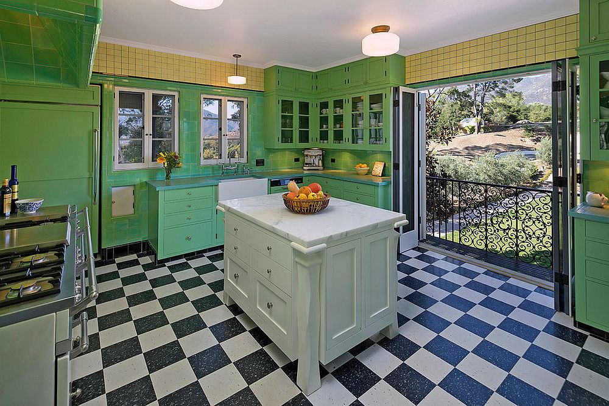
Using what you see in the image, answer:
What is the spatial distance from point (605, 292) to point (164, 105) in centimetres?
476

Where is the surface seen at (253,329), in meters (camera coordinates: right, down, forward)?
(-0.38, 0.94, 2.43)

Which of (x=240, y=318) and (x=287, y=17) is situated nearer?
(x=240, y=318)

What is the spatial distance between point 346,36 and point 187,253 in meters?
3.11

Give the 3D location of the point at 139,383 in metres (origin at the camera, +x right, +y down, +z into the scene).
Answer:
(-0.95, 1.04, 1.88)

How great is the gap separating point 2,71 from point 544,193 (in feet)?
17.7

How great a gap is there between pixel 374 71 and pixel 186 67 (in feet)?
8.05

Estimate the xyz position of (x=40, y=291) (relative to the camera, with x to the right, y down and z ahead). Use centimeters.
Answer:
(-84, 28, 103)

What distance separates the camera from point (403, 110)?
163 inches

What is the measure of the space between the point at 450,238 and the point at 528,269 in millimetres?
1367

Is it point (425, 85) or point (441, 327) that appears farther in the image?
point (425, 85)

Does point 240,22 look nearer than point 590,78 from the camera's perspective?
No

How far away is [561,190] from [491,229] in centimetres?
195

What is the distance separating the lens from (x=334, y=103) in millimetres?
4949

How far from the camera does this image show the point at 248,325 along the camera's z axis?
97.2 inches

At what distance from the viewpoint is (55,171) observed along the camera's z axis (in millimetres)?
3174

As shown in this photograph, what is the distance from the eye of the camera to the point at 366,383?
1886 mm

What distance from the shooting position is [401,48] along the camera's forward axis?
13.0 ft

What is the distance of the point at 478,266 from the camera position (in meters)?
3.68

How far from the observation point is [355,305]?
2016 millimetres

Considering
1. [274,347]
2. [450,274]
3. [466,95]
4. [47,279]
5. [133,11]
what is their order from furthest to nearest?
1. [466,95]
2. [450,274]
3. [133,11]
4. [274,347]
5. [47,279]

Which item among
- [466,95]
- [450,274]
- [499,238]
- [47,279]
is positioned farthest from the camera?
[466,95]

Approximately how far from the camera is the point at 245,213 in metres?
2.30
